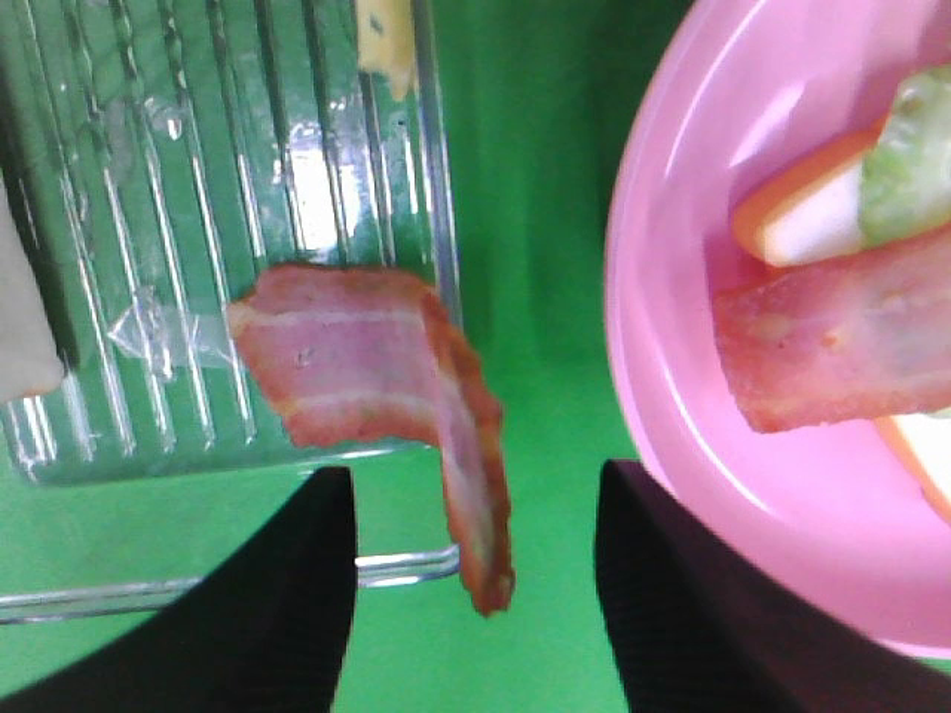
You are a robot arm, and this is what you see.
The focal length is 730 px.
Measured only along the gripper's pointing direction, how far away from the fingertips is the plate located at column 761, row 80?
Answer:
It's 7.8 cm.
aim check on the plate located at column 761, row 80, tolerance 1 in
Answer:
no
